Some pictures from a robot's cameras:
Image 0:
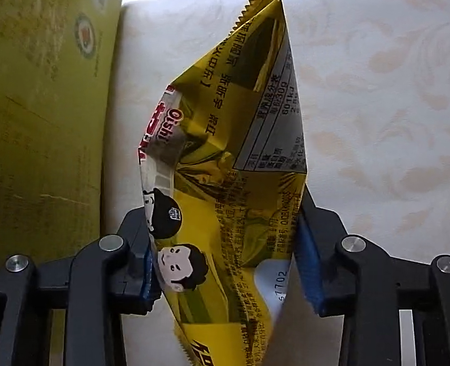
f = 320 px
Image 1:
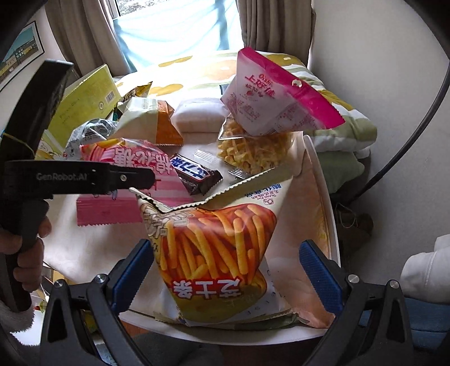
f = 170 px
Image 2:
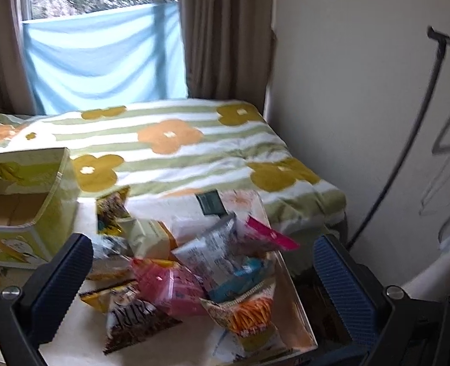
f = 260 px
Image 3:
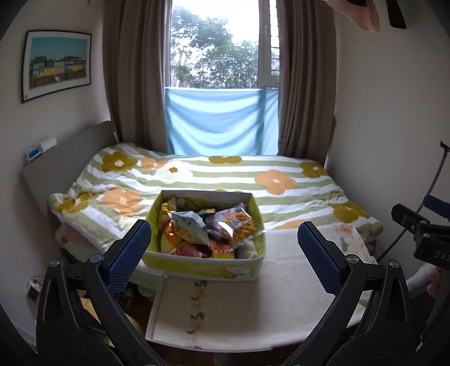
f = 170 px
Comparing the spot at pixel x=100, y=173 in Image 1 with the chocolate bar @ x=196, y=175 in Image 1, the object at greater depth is the chocolate bar @ x=196, y=175 in Image 1.
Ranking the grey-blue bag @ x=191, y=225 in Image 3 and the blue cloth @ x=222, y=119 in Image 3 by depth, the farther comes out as the blue cloth.
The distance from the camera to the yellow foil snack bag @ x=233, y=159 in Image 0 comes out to 0.082 m.
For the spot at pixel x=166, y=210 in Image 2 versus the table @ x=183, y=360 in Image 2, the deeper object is the spot at pixel x=166, y=210 in Image 2.
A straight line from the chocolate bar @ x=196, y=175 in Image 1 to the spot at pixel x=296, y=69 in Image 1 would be 0.913 m long.
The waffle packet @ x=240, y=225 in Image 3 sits 0.433 m from the camera.
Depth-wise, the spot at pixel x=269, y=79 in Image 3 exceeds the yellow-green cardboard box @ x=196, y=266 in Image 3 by 1.029 m.
